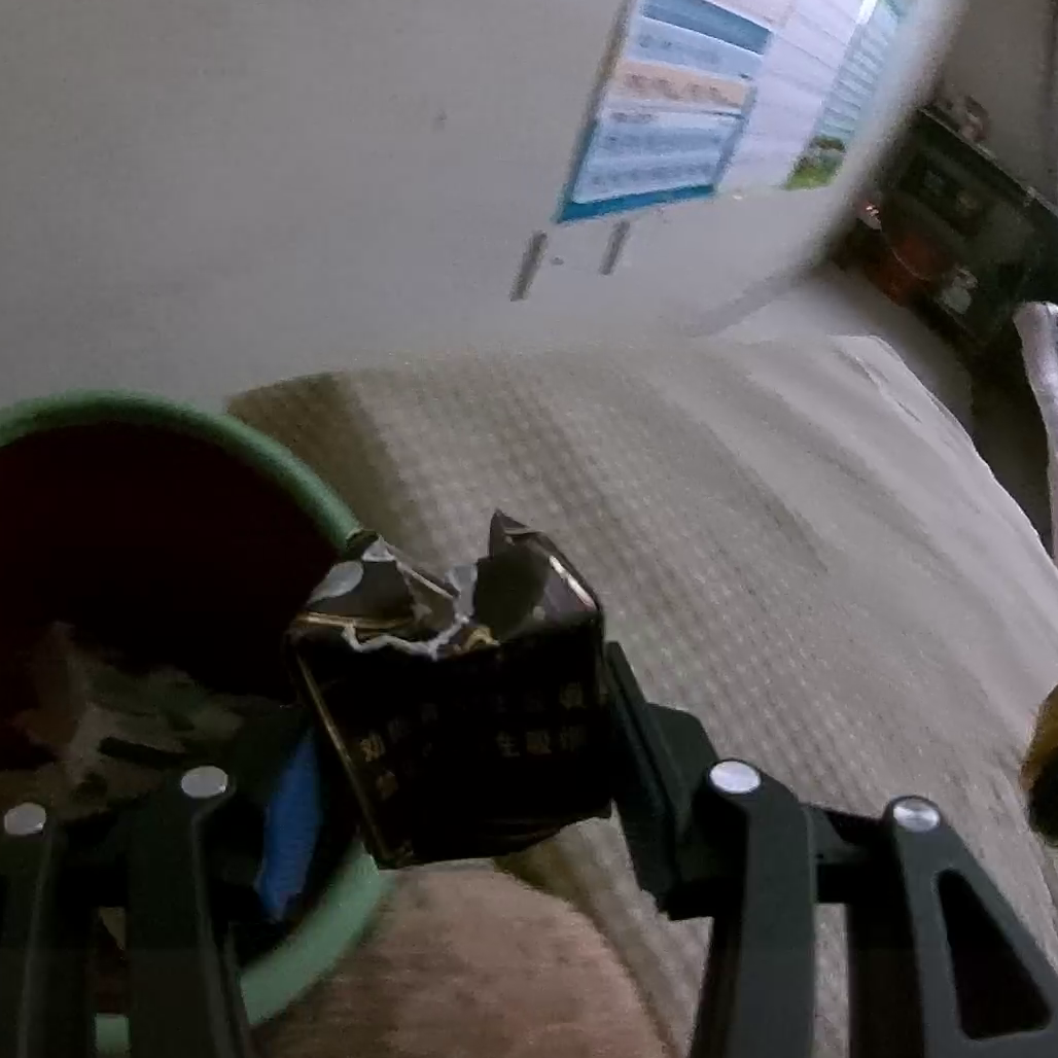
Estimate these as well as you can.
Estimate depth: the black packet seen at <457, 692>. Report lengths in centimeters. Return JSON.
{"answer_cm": 9.1}
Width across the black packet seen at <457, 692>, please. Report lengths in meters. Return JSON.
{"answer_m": 0.044}
